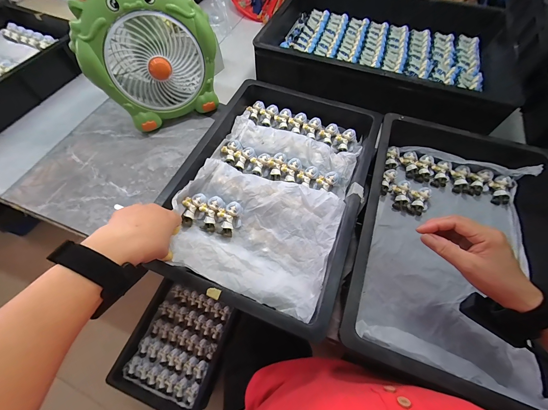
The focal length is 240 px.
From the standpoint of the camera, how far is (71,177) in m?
0.511

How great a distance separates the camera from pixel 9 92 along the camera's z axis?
0.550 m

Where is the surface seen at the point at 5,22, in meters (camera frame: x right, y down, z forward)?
(-0.767, -0.523, 0.678)

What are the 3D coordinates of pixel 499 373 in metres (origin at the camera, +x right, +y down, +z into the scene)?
(0.313, 0.235, 0.330)

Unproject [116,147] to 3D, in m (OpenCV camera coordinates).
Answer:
(-0.367, -0.134, 0.554)

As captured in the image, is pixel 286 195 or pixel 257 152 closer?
pixel 286 195

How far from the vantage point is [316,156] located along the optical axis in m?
0.489

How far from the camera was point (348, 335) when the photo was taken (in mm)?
296

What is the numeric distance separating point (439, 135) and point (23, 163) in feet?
2.858

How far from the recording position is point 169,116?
56.9 centimetres

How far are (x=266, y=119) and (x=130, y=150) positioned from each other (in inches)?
12.75

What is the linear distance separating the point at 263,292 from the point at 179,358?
2.296ft

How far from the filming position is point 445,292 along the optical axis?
38.7 cm

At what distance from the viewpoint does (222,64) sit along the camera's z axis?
0.695m

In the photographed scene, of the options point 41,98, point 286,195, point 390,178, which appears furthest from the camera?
point 41,98

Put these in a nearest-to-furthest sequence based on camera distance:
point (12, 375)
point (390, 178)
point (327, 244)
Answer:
point (12, 375)
point (327, 244)
point (390, 178)

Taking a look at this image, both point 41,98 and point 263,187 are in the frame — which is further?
point 41,98

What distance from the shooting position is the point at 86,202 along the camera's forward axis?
1.575ft

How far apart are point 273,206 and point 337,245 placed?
0.130 metres

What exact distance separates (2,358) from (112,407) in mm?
1188

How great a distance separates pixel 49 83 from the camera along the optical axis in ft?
2.003

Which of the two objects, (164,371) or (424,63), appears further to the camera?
(164,371)

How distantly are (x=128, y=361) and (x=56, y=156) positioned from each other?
0.714 metres
